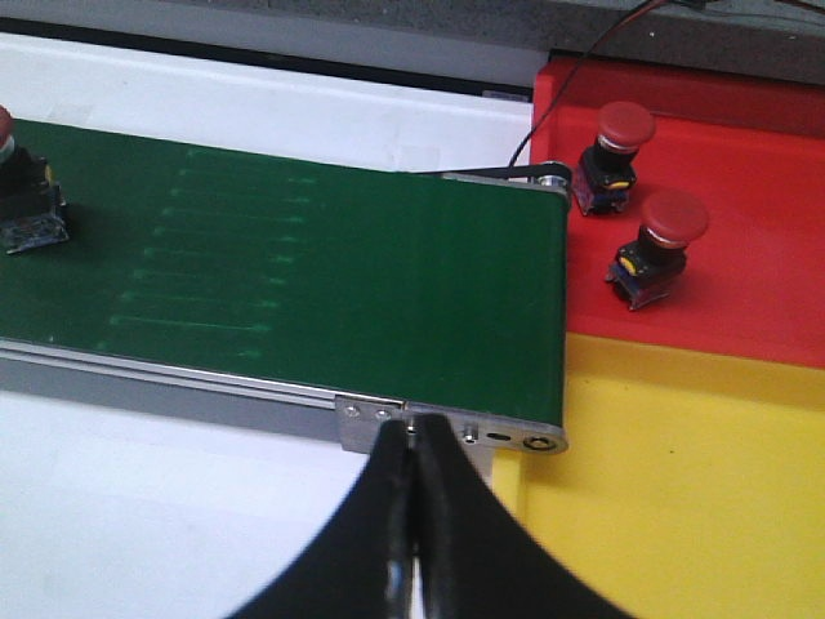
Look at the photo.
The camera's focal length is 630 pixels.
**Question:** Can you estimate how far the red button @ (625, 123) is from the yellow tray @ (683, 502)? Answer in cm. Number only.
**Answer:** 23.2

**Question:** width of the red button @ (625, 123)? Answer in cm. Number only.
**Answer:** 3.5

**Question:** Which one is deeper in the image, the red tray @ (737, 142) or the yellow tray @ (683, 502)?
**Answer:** red tray

